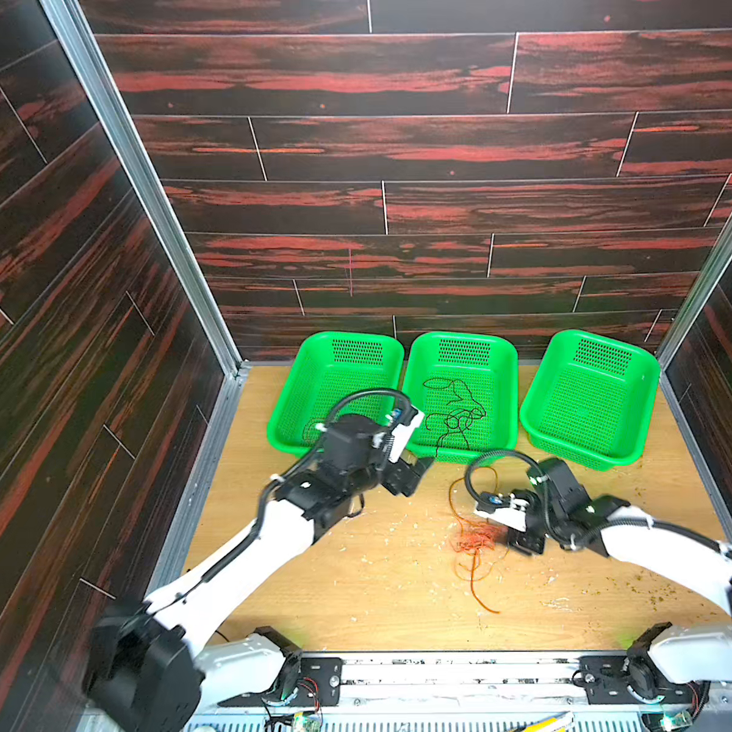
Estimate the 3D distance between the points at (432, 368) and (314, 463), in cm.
61.7
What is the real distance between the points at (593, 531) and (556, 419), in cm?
50.2
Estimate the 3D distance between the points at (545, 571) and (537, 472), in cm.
30.0
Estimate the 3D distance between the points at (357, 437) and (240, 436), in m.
0.61
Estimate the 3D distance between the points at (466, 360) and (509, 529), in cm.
53.3
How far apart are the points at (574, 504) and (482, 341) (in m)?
0.57
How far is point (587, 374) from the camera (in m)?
1.19
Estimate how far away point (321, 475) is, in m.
0.61
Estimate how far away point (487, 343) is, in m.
1.16
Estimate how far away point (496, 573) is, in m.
0.87
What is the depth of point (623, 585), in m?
0.85
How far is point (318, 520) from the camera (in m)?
0.56
